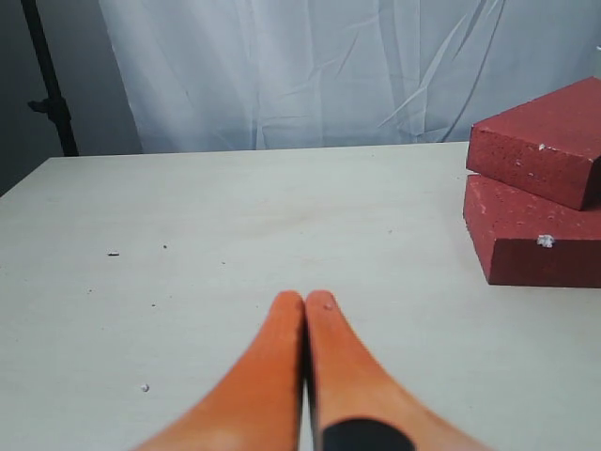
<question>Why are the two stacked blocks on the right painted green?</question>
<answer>They're dark red, not green.</answer>
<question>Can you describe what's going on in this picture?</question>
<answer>A gripper with two orange fingers reaches out over a mostly empty, pale tabletop. Two blocks are stacked at the right, the upper one resting at an angle. Behind the table hangs a wrinkled, light bluish sheet, with a dark pole at the left.</answer>
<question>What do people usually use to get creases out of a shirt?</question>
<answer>An iron or a steamer.</answer>
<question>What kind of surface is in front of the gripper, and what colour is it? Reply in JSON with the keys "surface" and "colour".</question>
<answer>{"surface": "tabletop", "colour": "off-white"}</answer>
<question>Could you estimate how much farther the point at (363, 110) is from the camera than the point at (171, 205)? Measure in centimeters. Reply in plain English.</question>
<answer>The point at (363, 110) is more remote from the camera than the point at (171, 205) by 14.1 centimeters.</answer>
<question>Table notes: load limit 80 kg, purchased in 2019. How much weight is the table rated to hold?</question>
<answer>The table is rated to hold 80 kg.</answer>
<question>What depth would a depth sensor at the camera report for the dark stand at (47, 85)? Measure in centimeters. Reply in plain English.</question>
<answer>In this image, the depth of the dark stand at (47, 85) is roughly 70.9 centimeters.</answer>
